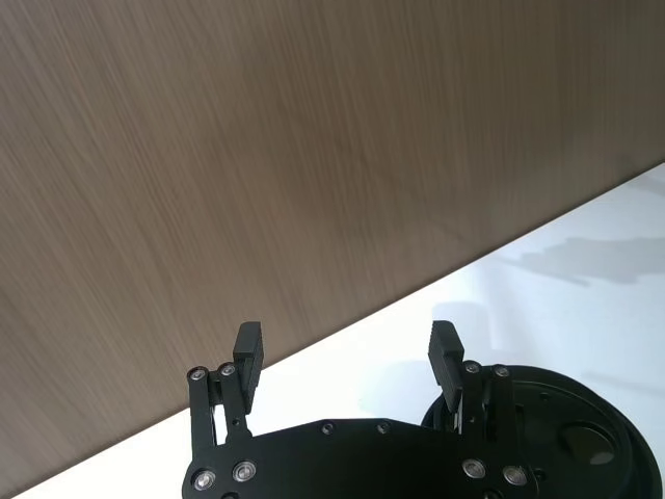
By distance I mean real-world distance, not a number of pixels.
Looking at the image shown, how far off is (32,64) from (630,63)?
2.076 ft

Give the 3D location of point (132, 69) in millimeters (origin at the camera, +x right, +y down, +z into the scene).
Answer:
(-144, -132, 292)

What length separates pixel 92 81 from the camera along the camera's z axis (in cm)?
28.5

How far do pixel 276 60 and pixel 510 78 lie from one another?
0.262 metres

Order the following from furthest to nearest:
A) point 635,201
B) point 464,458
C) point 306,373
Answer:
point 635,201
point 306,373
point 464,458

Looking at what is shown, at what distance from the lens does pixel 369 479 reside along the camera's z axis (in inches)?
4.53

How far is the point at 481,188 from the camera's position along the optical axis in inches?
18.44

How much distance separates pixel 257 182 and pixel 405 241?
0.581 feet

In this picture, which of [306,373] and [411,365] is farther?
[306,373]

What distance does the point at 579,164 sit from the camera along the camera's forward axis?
1.733 ft

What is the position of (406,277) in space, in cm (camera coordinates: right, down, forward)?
(8.5, 2.9, 46.1)

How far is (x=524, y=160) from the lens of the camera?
483 mm

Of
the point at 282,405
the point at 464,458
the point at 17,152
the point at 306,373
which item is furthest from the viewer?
the point at 306,373

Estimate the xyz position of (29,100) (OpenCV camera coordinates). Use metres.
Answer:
(-0.204, -0.102, 0.274)

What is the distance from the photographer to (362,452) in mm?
123

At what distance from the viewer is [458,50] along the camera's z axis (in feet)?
1.311

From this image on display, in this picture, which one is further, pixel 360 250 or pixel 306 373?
pixel 360 250

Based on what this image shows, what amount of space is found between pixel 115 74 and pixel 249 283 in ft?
0.647

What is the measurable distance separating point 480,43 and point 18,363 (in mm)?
503

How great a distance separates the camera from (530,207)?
0.514 m

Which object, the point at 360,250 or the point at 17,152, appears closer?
the point at 17,152

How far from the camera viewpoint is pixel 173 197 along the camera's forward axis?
12.99 inches

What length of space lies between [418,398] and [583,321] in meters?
0.166
